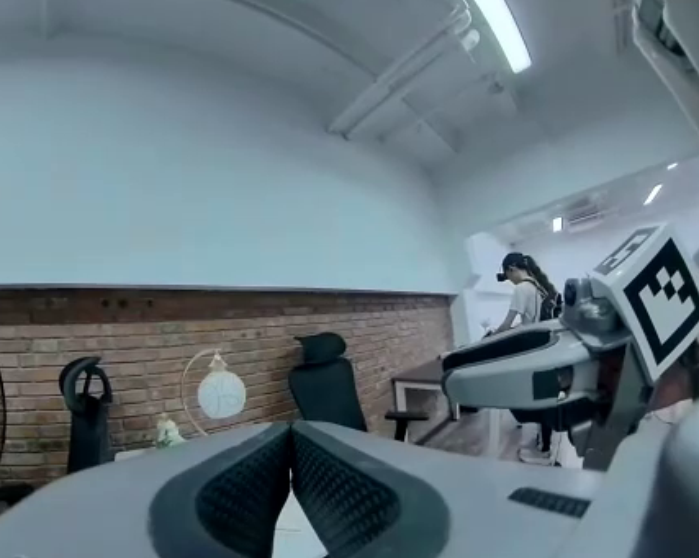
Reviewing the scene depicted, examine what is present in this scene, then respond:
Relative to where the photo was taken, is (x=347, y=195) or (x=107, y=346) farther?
(x=347, y=195)

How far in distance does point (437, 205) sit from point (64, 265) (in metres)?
3.461

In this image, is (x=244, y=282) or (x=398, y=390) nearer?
(x=244, y=282)

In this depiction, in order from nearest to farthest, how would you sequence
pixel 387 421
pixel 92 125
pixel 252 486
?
pixel 252 486 < pixel 92 125 < pixel 387 421

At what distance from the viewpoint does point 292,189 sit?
1418 millimetres

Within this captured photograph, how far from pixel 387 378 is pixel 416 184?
213.1cm

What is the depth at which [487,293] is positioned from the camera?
3378 mm

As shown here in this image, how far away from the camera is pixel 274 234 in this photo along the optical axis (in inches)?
49.07

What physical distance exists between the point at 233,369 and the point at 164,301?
1.503 ft

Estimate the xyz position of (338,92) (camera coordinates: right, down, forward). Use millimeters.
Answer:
(-26, -1579, 1869)

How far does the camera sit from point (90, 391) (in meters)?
0.560

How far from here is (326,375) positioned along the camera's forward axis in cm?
122.8

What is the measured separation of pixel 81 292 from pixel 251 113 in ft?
4.596

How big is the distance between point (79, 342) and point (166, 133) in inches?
41.91

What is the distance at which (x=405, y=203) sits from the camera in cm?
244.5

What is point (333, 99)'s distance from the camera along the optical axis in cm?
192.7

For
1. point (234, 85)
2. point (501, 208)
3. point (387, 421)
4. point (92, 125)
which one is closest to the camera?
point (92, 125)

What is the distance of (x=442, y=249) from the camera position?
9.408 feet

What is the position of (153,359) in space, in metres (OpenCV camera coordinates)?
(-0.812, 0.332, 0.784)

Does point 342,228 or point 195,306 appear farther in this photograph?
point 342,228

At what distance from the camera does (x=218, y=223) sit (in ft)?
3.375

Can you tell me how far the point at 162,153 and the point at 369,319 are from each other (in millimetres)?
1657

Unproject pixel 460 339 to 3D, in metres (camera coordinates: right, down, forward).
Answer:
(1.330, 0.684, 2.851)
